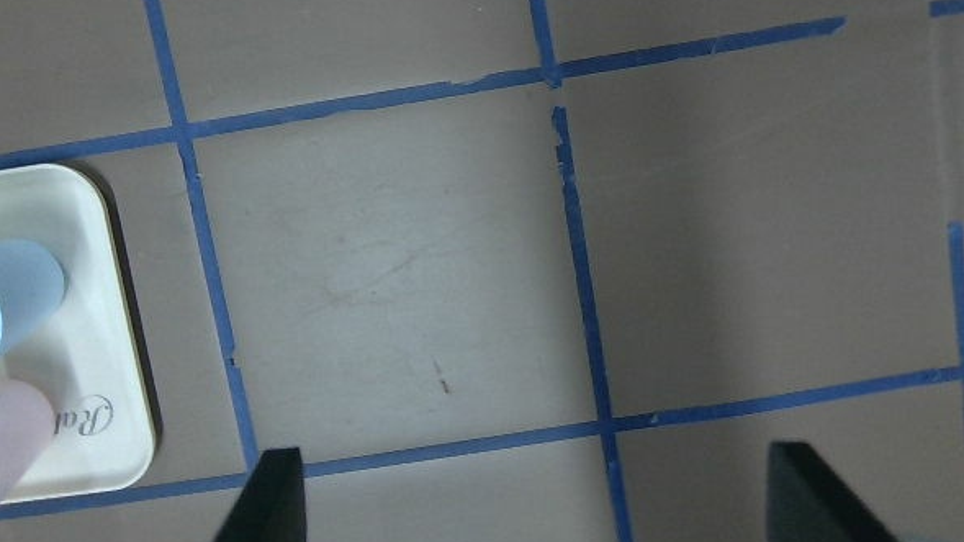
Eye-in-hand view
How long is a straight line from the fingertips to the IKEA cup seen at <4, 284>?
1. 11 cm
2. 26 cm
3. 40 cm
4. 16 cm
3

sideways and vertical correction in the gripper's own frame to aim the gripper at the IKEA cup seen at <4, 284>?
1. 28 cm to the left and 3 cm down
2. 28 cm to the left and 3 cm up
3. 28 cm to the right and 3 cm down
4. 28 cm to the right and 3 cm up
1

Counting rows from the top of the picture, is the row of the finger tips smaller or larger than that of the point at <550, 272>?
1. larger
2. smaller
1

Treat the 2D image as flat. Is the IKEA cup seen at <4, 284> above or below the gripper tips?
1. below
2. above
2

